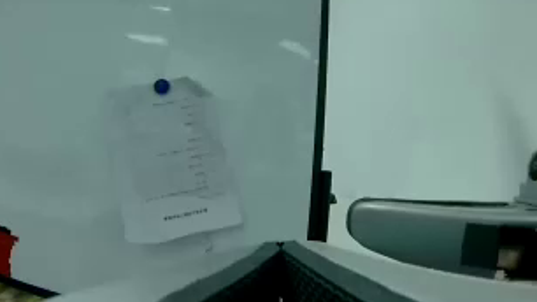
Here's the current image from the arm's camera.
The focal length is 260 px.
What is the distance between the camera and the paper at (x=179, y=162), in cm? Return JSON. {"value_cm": 47.1}
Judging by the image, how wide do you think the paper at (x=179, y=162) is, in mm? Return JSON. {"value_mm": 211}
